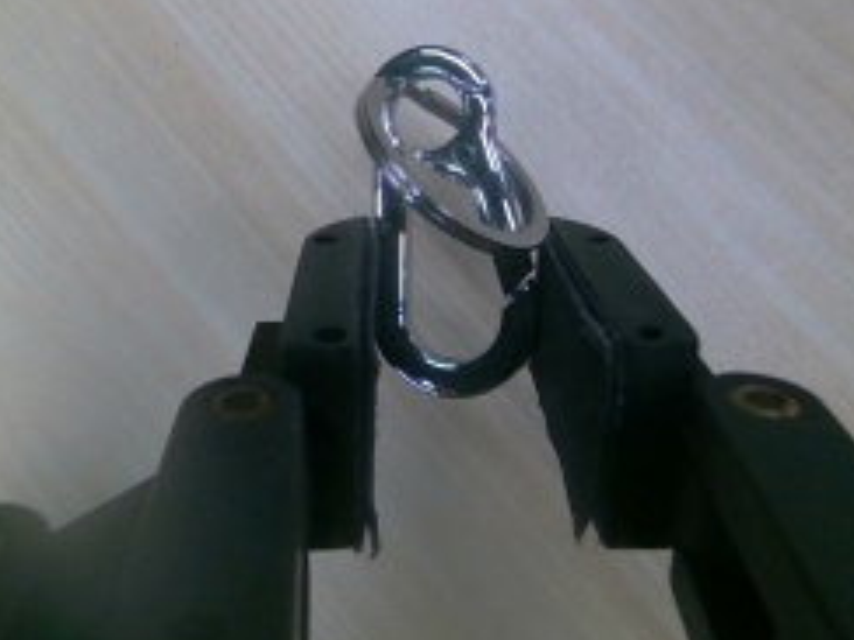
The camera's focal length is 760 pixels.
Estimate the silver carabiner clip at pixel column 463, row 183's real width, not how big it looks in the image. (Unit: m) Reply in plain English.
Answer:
To fit around the silver carabiner clip at pixel column 463, row 183, the fingers should spread 0.023 m.
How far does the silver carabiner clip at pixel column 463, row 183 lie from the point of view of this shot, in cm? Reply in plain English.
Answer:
The silver carabiner clip at pixel column 463, row 183 has a depth from the camera of 10.7 cm.
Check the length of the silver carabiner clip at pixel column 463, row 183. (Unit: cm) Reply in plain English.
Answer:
From one end to the other, the silver carabiner clip at pixel column 463, row 183 is roughly 4.8 cm.
